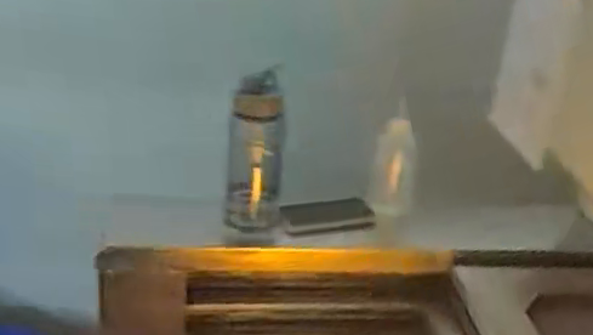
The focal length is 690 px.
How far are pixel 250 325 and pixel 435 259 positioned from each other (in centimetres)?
34.5

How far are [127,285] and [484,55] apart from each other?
2.337 ft

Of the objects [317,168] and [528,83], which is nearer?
[528,83]

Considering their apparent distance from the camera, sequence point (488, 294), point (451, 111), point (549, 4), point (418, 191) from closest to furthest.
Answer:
point (549, 4)
point (488, 294)
point (451, 111)
point (418, 191)

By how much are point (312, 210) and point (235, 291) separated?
190 millimetres

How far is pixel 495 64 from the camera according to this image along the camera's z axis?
117.2 cm

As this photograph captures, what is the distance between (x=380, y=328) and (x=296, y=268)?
0.648ft

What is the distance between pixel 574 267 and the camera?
3.807 feet

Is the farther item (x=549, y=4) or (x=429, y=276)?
(x=429, y=276)

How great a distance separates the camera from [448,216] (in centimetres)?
141.3

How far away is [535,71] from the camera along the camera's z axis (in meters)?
1.15

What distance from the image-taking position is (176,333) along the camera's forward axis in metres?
1.19

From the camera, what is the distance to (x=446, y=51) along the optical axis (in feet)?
3.90

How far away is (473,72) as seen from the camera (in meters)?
1.21

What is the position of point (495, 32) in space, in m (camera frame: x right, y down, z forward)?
(0.331, -0.225, 1.125)

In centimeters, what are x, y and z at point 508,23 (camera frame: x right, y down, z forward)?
(34.4, -23.3, 109.6)

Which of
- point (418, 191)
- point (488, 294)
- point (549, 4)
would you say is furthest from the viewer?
point (418, 191)

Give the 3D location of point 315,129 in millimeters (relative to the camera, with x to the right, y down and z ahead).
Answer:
(41, -80, 1432)

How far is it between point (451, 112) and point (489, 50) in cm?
16.3

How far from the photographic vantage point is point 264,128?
109.1cm

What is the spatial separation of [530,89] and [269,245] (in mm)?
524

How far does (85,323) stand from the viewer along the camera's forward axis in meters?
1.81

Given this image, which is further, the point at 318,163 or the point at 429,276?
the point at 318,163
